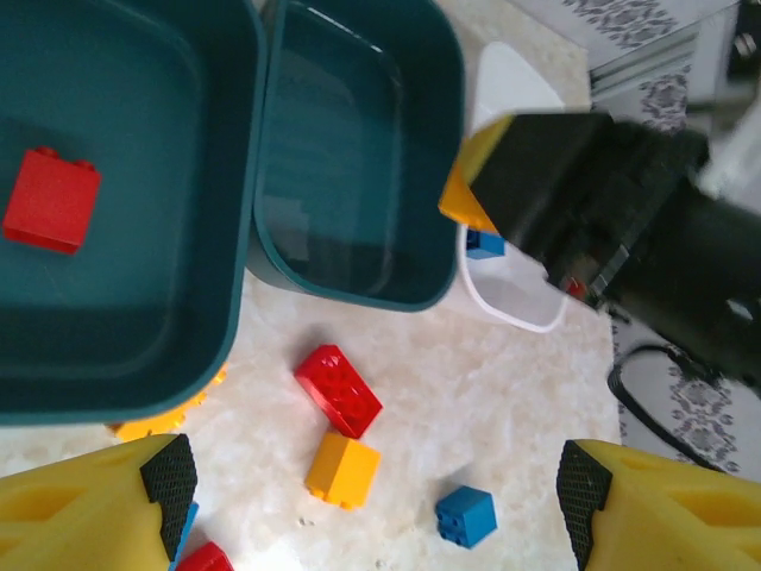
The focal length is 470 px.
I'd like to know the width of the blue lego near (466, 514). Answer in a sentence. The blue lego near (466, 514) has a width of 54 millimetres.
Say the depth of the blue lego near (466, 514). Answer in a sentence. From where the picture was taken, the blue lego near (466, 514) is about 381 millimetres away.
